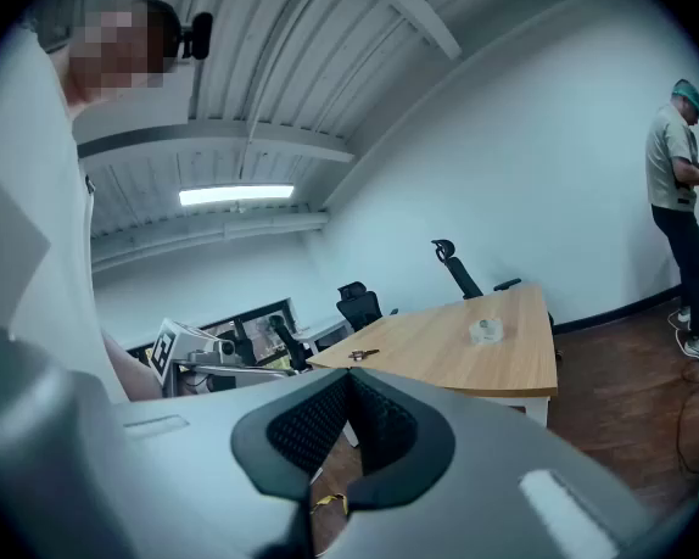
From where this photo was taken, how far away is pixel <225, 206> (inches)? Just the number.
96.4
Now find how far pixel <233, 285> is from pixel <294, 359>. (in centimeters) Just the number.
154.3
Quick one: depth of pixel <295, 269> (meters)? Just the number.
3.249
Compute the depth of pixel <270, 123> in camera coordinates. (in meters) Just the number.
1.503
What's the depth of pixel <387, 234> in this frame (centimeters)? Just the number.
220.4
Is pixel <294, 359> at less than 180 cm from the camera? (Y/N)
N
